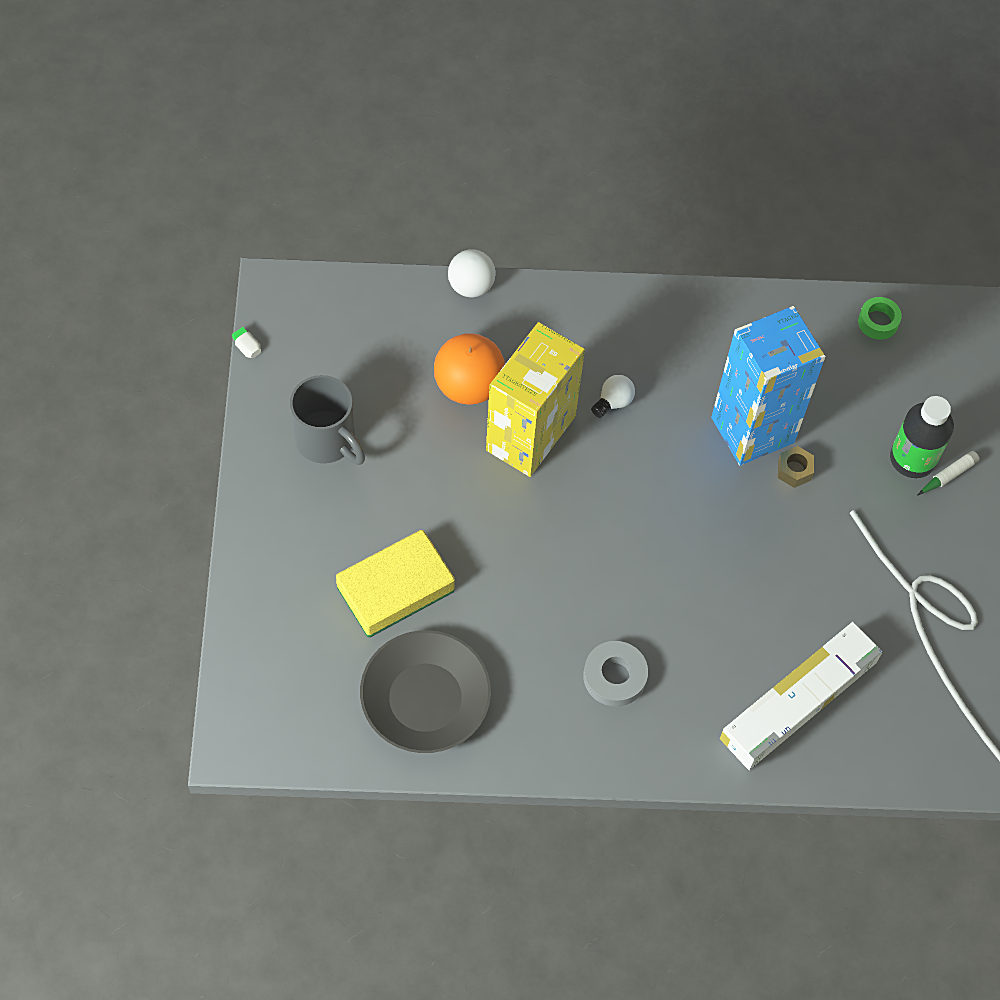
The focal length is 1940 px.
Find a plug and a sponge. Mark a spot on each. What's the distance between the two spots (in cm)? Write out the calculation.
Plug: pixel (246, 343), depth ≈ 227.7 cm
Sponge: pixel (395, 583), depth ≈ 212.8 cm
Difference across the image ≈ 33.0 cm
Depth difference = 227.7 − 212.8 = 14.9 cm
Distance = √(difference across the image² + depth difference²) = √(33.0² + 14.9²) = 36.2 cm
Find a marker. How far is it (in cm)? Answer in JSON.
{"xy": [951, 471], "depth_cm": 223.3}
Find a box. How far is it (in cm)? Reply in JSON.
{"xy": [534, 398], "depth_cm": 209.8}
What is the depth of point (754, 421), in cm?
215.0
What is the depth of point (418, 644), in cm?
211.6
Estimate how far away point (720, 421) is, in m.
2.25
